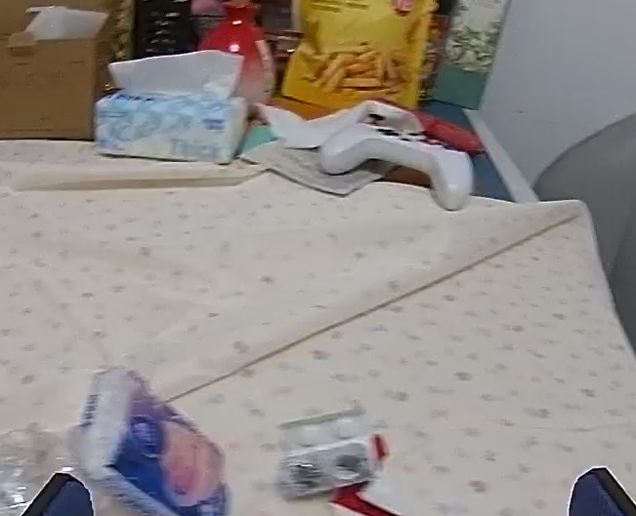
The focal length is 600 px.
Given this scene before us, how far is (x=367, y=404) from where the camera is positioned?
1.075 feet

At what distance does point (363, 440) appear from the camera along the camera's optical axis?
27.7cm

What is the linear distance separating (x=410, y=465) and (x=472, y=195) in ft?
1.290

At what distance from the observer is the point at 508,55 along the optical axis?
3.180 ft

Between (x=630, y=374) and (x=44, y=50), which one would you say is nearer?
(x=630, y=374)

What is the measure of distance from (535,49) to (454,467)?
877mm

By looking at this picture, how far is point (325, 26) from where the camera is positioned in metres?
0.772

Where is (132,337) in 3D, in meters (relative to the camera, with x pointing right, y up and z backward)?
(-0.110, -0.046, -0.341)

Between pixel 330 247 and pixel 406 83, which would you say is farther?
pixel 406 83

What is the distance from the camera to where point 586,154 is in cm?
67.3

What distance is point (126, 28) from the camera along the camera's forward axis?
2.582 feet

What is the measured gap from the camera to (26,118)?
1.899ft

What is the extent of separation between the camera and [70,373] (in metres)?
0.307

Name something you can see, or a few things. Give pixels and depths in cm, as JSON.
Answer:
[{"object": "white controller", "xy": [398, 154], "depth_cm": 59.0}, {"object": "tissue box", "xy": [173, 120], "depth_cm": 54.8}, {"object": "cardboard box", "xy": [26, 61], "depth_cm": 55.1}, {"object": "yellow snack bag", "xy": [368, 18], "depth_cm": 75.9}, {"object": "blue wrapper", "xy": [158, 471], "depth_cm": 21.2}, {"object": "small silver pack", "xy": [329, 456], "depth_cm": 25.0}]

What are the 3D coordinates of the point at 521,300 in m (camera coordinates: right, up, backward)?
(0.157, -0.031, -0.446)

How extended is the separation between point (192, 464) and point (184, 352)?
104 millimetres

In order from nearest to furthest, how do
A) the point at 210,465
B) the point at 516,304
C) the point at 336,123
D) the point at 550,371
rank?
1. the point at 210,465
2. the point at 550,371
3. the point at 516,304
4. the point at 336,123

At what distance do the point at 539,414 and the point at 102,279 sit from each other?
11.67 inches
